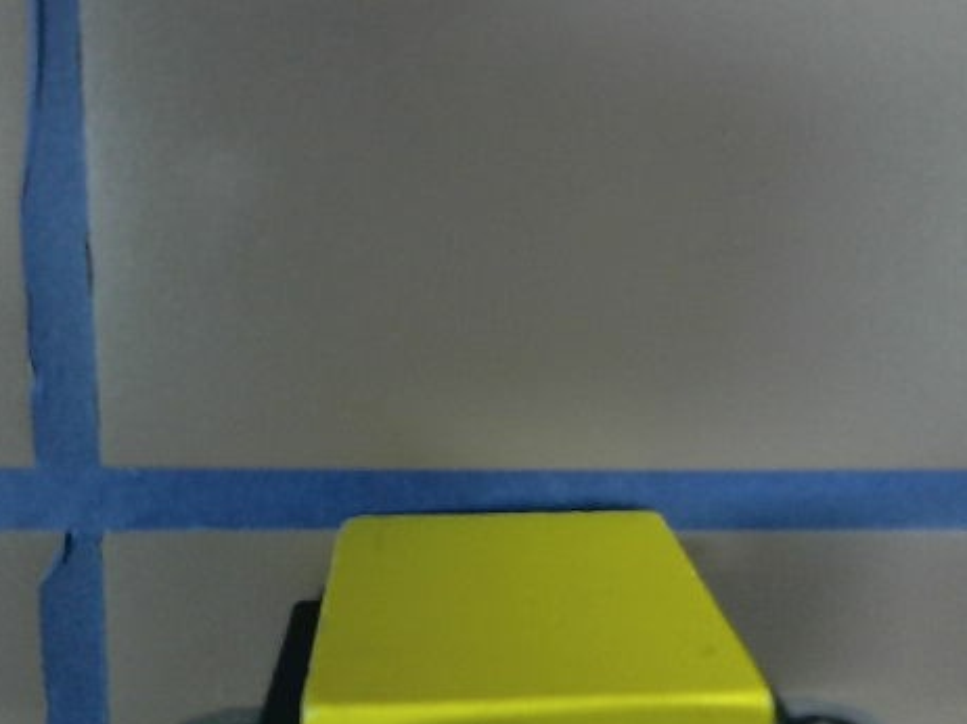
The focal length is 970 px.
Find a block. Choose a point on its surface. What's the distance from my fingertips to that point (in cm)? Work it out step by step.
Where the fingertips would meet: at (501, 650), depth ≈ 16.0 cm
Block: at (538, 655), depth ≈ 11.4 cm
Forward = object depth - fingertip depth = 11.4 - 16.0 = -4.6 cm
Right of the fingertips ≈ 0.1 cm
Down from the fingertips ≈ -1.6 cm
Straight-line distance = √(forward² + right² + down²) = √((-4.6)² + 0.1² + (-1.6)²) = 4.9 cm
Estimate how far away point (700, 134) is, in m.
0.15
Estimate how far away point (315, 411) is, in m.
0.15
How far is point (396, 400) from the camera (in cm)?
15.4
